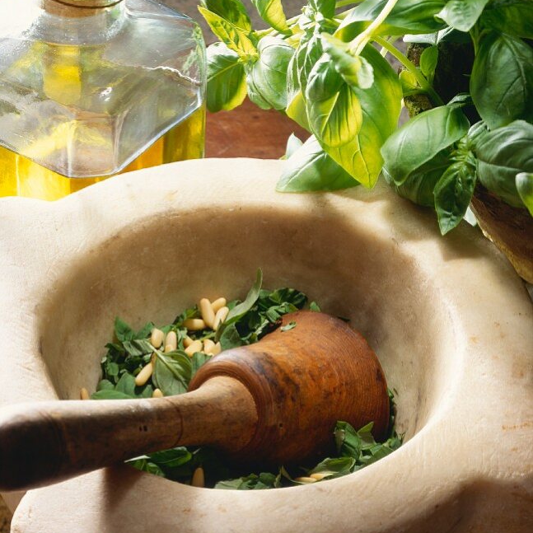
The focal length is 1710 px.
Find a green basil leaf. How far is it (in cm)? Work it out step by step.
Pixel: (357, 119)
Endpoints: (350, 173), (367, 46)
Apparent size = sqrt((367 - 350)^2 + (173 - 46)^2) = 128 px
Real size: about 5.5 cm
Depth = focal length * real size / apparent size = 1710 * 5.5 / 128 = 73.5 cm
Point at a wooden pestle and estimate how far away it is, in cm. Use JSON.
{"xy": [213, 412], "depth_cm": 69.7}
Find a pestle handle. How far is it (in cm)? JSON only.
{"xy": [96, 433], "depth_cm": 63.6}
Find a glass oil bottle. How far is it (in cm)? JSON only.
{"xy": [71, 81], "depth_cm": 82.2}
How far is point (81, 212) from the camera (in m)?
0.778
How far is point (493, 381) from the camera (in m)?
0.707
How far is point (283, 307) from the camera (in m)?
0.798
